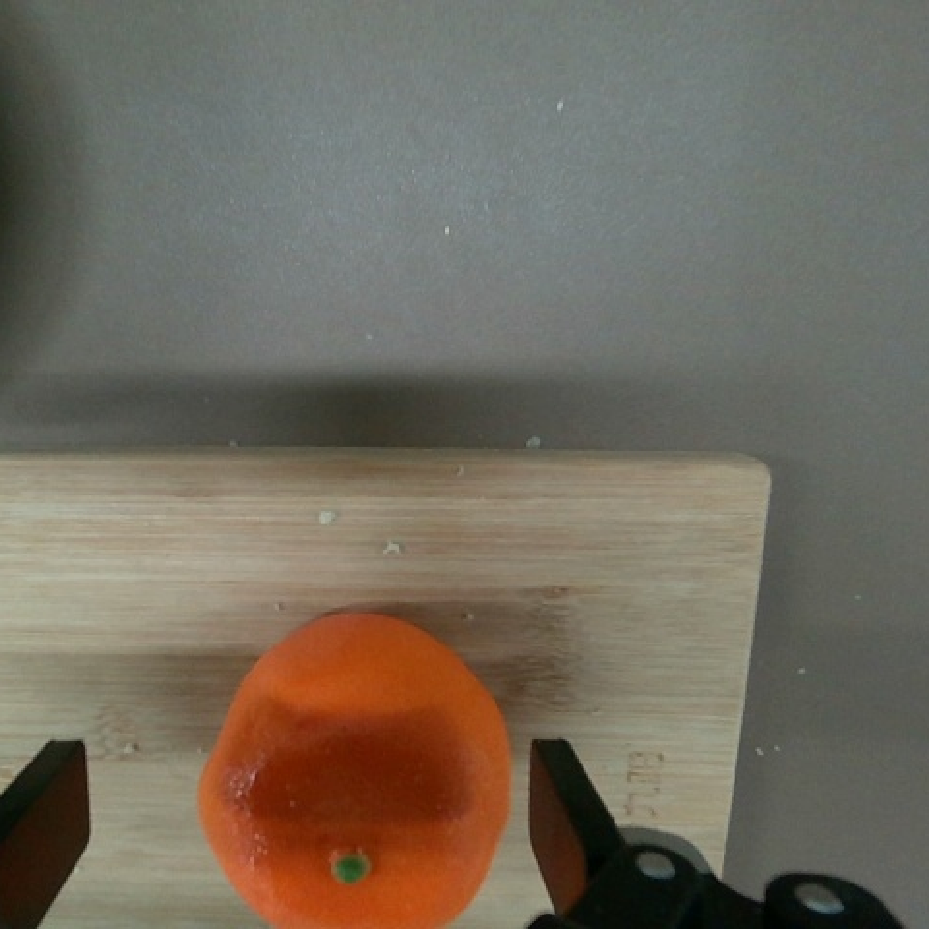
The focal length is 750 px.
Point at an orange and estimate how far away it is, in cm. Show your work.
Position in the image: (355, 792)
Opposite edges: (204, 771), (509, 771)
Size in the image = 509 - 204 = 305 px
True size: about 7.0 cm
Distance from the camera = focal length * true size / size in the image = 750 * 7.0 / 305 = 17.2 cm
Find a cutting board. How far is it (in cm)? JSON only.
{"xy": [105, 591], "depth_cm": 20.7}
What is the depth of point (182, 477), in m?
0.20
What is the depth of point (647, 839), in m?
0.20
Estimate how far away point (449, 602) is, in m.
0.20
